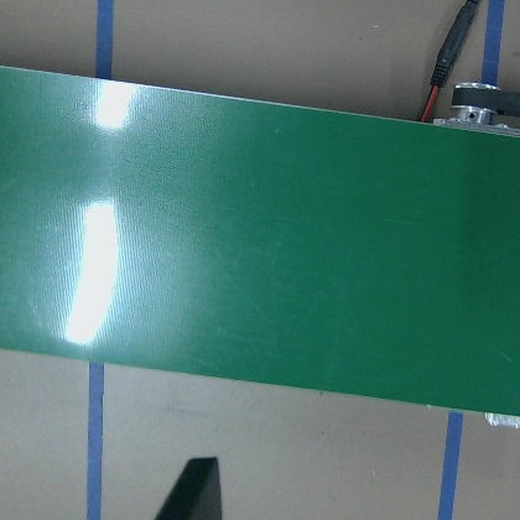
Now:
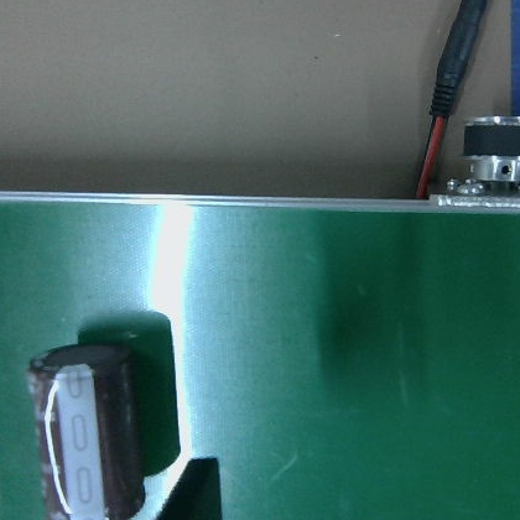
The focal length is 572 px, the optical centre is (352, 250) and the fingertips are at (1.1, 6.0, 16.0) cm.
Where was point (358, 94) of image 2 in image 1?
[385, 65]
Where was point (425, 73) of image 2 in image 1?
[429, 58]
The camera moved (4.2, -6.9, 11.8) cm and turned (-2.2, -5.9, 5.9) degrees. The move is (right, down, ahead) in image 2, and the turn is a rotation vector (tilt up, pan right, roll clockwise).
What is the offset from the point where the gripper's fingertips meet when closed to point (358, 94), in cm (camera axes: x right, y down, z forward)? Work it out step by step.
In image 1: (385, 65)
Lens distortion: small
Corrected for the turn = (385, 65) rotated by (2.2, 5.9, -5.9) degrees = (425, 33)
Disparity in x = 425 - 358 = 67 px
Pixels from centre = 425 - 352 = 73 px
Depth = (focal length × move right - pixels from centre × move ahead) / disparity = (572 × 4.2 - 73 × 11.8) / 67 = (2402.4 - 861.4) / 67 = 1541 / 67 = 23.0 cm
Right of the camera = (x - centre x) × depth / focal length = (358 - 352) × 23.0 / 572 = 0.2 cm
Down from the camera = (y - centre y) × depth / focal length = (94 - 250) × 23.0 / 572 = -6.3 cm
Offset = (right, down, depth) - fingertips = (0.2, -6.3, 23.0) - (1.1, 6.0, 16.0) = (-0.9, -12.3, 7.0) cm
If I closed now, would that point be between the fingertips? no
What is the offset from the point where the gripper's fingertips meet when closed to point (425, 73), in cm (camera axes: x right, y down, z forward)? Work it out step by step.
In image 1: (429, 58)
Lens distortion: small
Corrected for the turn = (429, 58) rotated by (2.2, 5.9, -5.9) degrees = (469, 19)
Disparity in y = 19 - 73 = -54 px
Pixels from centre = 19 - 250 = -231 px
Depth = (focal length × move down - pixels from centre × move ahead) / disparity = (572 × (-6.9) - (-231) × 11.8) / (-54) = (-3946.8 - (-2725.8)) / (-54) = -1221 / (-54) = 22.6 cm
Right of the camera = (x - centre x) × depth / focal length = (425 - 352) × 22.6 / 572 = 2.9 cm
Down from the camera = (y - centre y) × depth / focal length = (73 - 250) × 22.6 / 572 = -7.0 cm
Offset = (right, down, depth) - fingertips = (2.9, -7.0, 22.6) - (1.1, 6.0, 16.0) = (1.8, -13.0, 6.6) cm
If I closed now, would that point be between the fingertips? no
